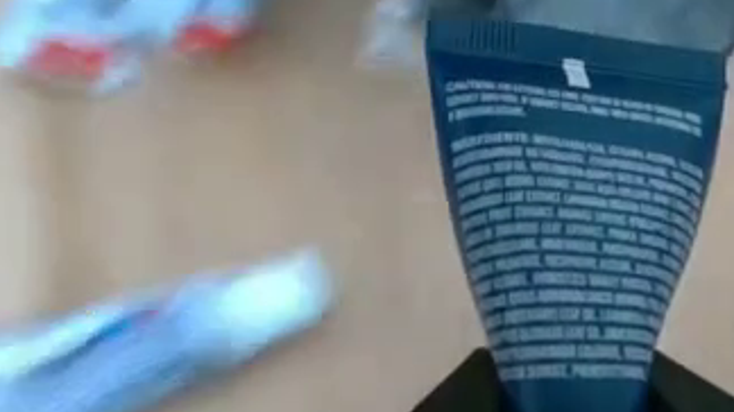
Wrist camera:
| camera-to-spot at 184,395 distance (millimetres) | 188 |
| extra depth of the spot at 390,64 over the spot at 633,293 (millimetres) | 138 |
| the spot at 630,304 depth from viewpoint (millimetres) | 76 |
| sensor-to-dark blue tube seen at 572,200 distance (millimetres) | 78 |
| the spot at 585,361 range from camera (millimetres) | 75 |
| distance camera to the spot at 476,84 (millimetres) | 83 |
| straight-line distance the dark blue tube seen at 572,200 to the spot at 390,64 (millimetres) | 143 |
| camera depth of the spot at 628,401 (millimetres) | 75 |
